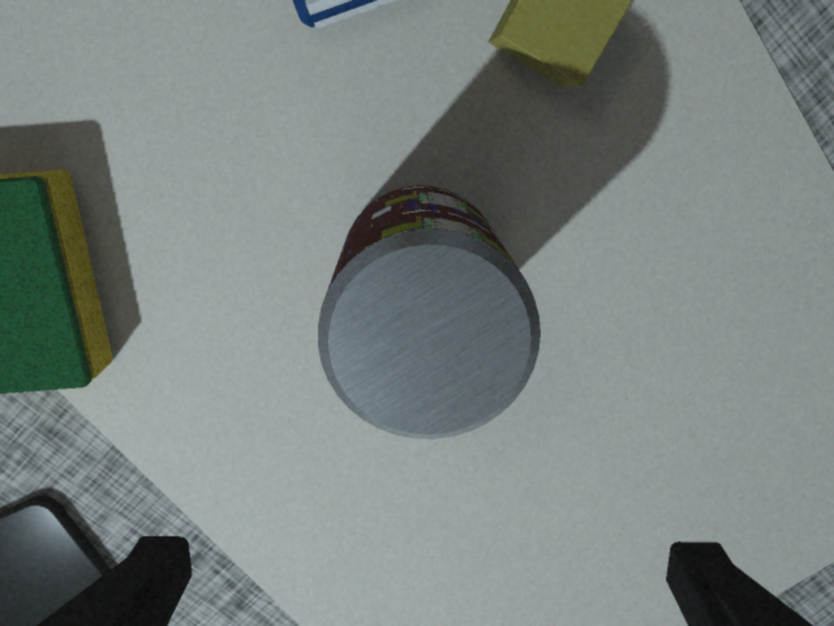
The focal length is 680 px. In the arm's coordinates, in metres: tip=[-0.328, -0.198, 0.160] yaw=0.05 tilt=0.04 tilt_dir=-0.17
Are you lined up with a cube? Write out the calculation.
Cube: pixel (558, 35)
Going straight down, the gripper lands at: (416, 363)
Gap right in the picture ~ 0.057 m
Gap up in the picture ~ 0.105 m
Picture right, in the arm's axes = (cos(yaw), sin(yaw)) = (cos(0.05), sin(0.05)) = (0.999, 0.050)
Picture up, in the arm's axes = (-sin(yaw), cos(yaw)) = (-0.050, 0.999)
Move = gap right * picture right + gap up * picture up = 0.057 * (0.999, 0.050) + 0.105 * (-0.050, 0.999) = (0.052, 0.108) m
Target = tip + move = (-0.328, -0.198) + (0.052, 0.108) = (-0.276, -0.090) m
Length of the move = sqrt(0.052**2 + 0.108**2) = 0.120 m
Lined up (within 0.02 m)? 0.120 >= 0.02, so no
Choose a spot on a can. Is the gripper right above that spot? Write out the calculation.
Can: pixel (426, 317)
Going straight down, the gripper lands at: (416, 363)
Gap right in the picture ~ 0.004 m
Gap up in the picture ~ 0.016 m
Picture right, in the arm's axes = (cos(yaw), sin(yaw)) = (cos(0.05), sin(0.05)) = (0.999, 0.050)
Picture up, in the arm's axes = (-sin(yaw), cos(yaw)) = (-0.050, 0.999)
Move = gap right * picture right + gap up * picture up = 0.004 * (0.999, 0.050) + 0.016 * (-0.050, 0.999) = (0.003, 0.016) m
Target = tip + move = (-0.328, -0.198) + (0.003, 0.016) = (-0.325, -0.182) m
Length of the move = sqrt(0.003**2 + 0.016**2) = 0.016 m
Lined up (within 0.02 m)? 0.016 < 0.02, so yes
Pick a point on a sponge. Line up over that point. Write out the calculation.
Sponge: pixel (47, 288)
Going straight down, the gripper lands at: (416, 363)
Gap right in the picture ~ -0.157 m
Gap up in the picture ~ 0.005 m
Picture right, in the arm's axes = (cos(yaw), sin(yaw)) = (cos(0.05), sin(0.05)) = (0.999, 0.050)
Picture up, in the arm's axes = (-sin(yaw), cos(yaw)) = (-0.050, 0.999)
Move = gap right * picture right + gap up * picture up = -0.157 * (0.999, 0.050) + 0.005 * (-0.050, 0.999) = (-0.157, -0.003) m
Target = tip + move = (-0.328, -0.198) + (-0.157, -0.003) = (-0.485, -0.201) m
Length of the move = sqrt((-0.157)**2 + (-0.003)**2) = 0.157 m
Lined up already (within 0.02 m)? 0.157 >= 0.02, so no
